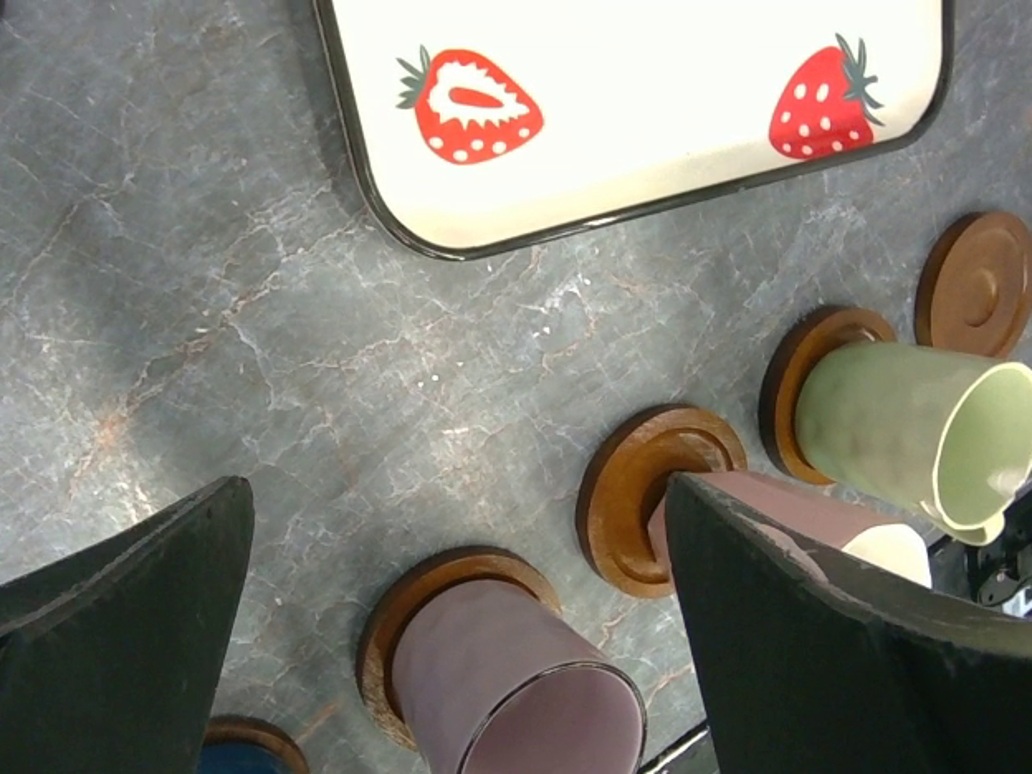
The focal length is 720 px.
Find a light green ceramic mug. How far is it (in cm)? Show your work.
Position in the image: (918, 417)
Opposite edges: (883, 498), (954, 352)
Apparent size = √((954 − 883)² + (498 − 352)²) = 162 px
Actual size ≈ 8.1 cm
Depth = focal length × actual size / apparent size = 720 × 8.1 / 162 = 36.0 cm
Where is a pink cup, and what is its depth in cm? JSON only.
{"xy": [475, 693], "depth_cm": 27.2}
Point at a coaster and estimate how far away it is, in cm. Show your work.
Position in the image: (673, 439)
Opposite edges: (602, 577), (700, 408)
Apparent size = √((700 − 602)² + (577 − 408)²) = 195 px
Actual size ≈ 10.4 cm
Depth = focal length × actual size / apparent size = 720 × 10.4 / 195 = 38.4 cm
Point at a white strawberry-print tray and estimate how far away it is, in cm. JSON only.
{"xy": [548, 119], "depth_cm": 31.8}
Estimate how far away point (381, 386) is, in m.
0.32
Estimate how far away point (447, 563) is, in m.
0.34
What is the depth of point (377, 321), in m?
0.31
